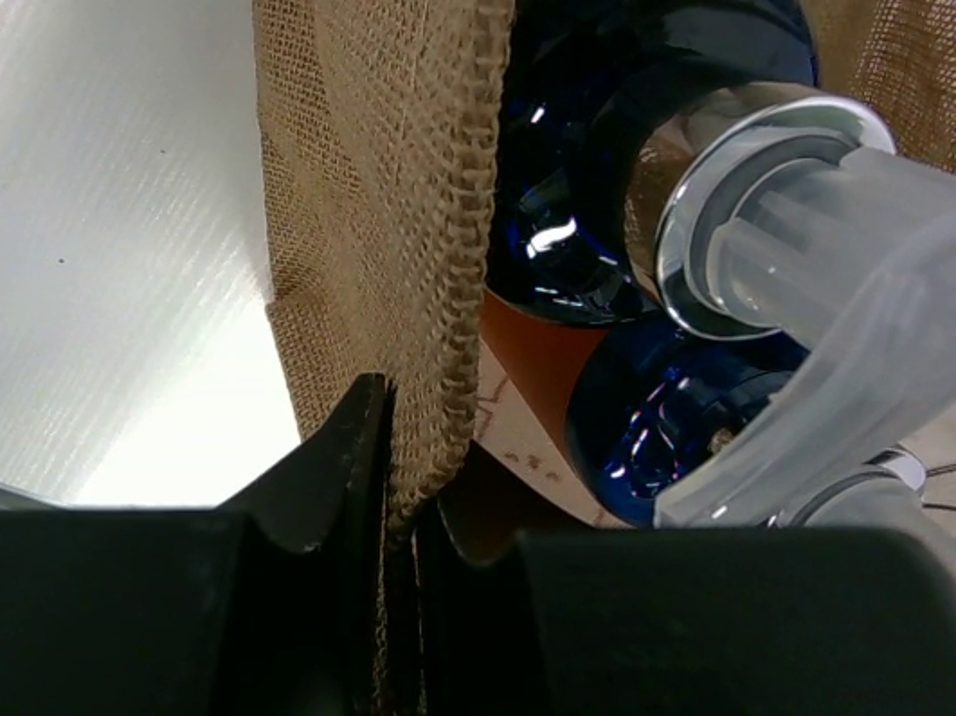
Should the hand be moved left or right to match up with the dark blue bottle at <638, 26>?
Right
